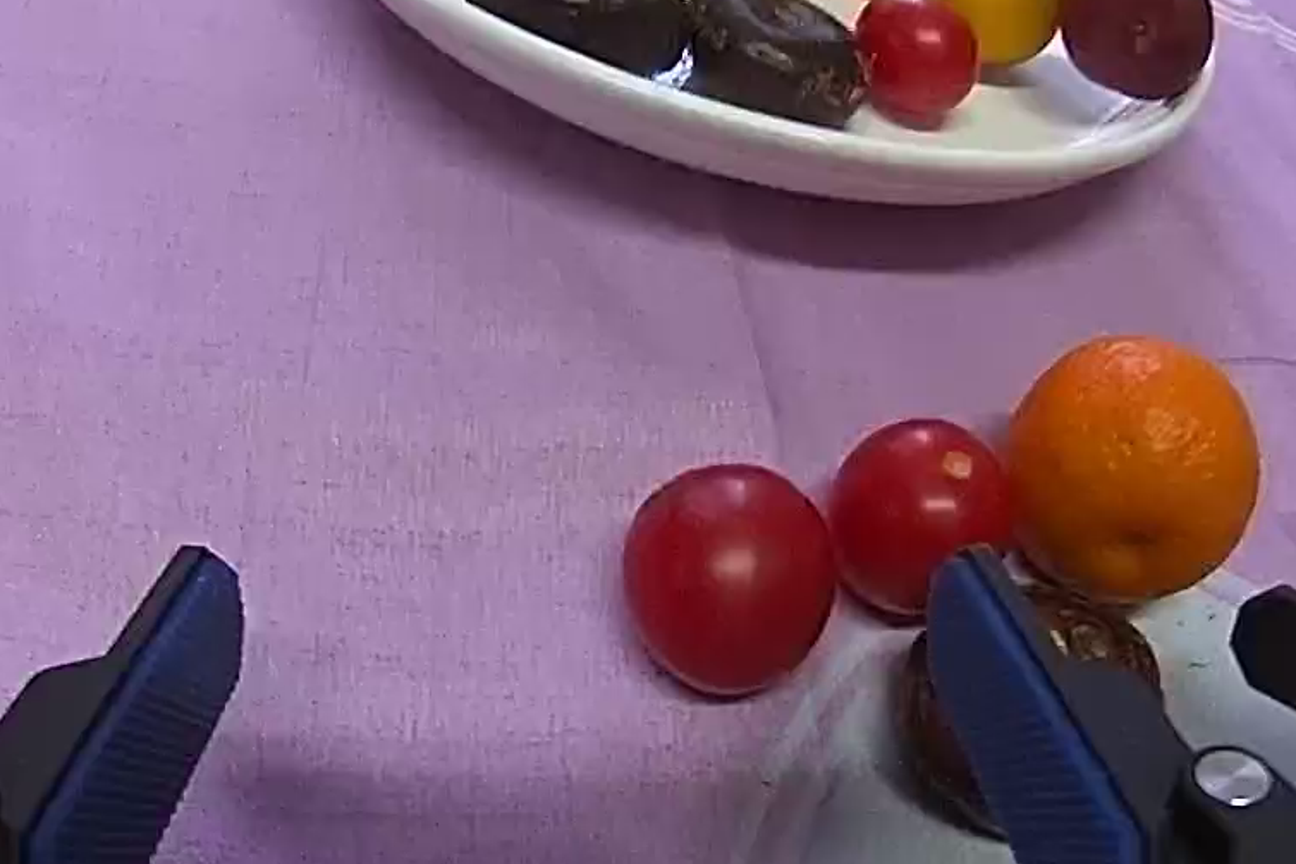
Question: Switching sharp focus from the tomato at (726, 543) to the dark brown fruit at (764, 47), should the focus distance move farther or nearer?
a) nearer b) farther
Answer: b

Question: Would the tomato at (726, 543) need a longer hook than the dark brown fruit at (764, 47) to pull it in to the camera?
a) yes b) no
Answer: b

